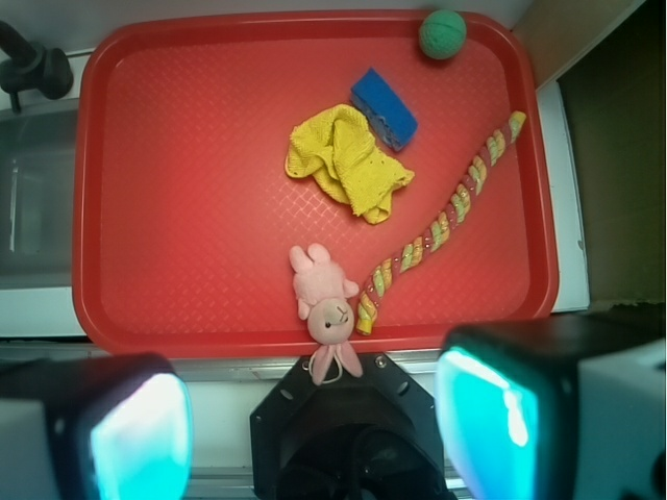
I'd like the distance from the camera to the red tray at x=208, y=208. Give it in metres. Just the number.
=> 0.295
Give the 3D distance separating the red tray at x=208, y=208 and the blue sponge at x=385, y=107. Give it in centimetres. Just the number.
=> 17.2
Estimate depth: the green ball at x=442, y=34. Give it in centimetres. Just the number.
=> 27.4
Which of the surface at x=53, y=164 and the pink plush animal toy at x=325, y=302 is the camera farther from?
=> surface at x=53, y=164
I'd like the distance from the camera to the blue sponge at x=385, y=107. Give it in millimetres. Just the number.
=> 283
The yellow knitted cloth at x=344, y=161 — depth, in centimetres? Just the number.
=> 26.0
